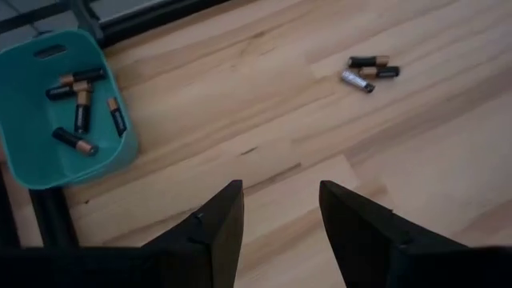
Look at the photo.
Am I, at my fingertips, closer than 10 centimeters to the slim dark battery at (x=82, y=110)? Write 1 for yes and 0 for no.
0
